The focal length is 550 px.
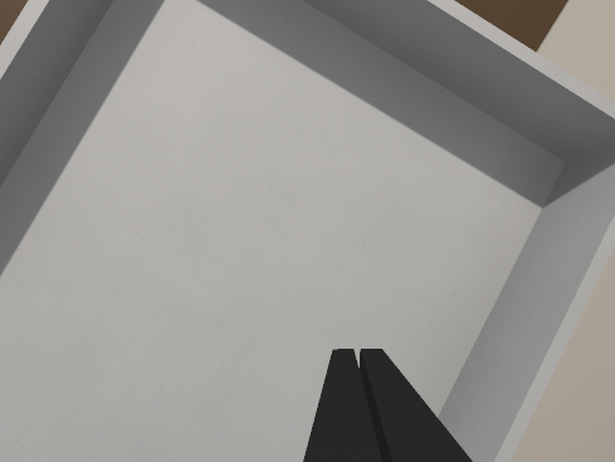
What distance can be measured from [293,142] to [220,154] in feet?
0.116

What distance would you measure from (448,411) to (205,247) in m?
0.139

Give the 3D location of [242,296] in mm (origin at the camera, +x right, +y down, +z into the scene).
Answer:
(-31, 31, 254)

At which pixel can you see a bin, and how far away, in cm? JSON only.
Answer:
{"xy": [227, 239], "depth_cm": 25.4}

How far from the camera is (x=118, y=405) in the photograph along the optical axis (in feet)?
0.792

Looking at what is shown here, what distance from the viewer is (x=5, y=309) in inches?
9.19

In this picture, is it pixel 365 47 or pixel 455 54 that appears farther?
pixel 365 47

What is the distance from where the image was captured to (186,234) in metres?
0.250

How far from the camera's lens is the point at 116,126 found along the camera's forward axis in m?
0.246

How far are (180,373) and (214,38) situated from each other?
157mm

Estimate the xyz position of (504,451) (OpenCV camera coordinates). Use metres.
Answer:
(0.077, 0.086, 0.219)

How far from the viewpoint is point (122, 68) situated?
247mm

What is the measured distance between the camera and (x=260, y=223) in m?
0.257

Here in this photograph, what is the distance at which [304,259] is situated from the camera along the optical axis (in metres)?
0.260

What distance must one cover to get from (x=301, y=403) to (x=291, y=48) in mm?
169

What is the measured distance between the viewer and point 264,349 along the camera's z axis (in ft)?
0.837
